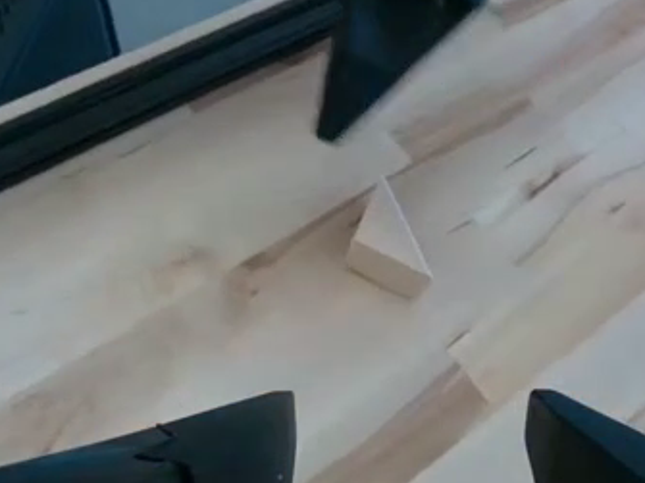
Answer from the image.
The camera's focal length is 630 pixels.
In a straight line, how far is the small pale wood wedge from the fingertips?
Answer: 19.2 cm.
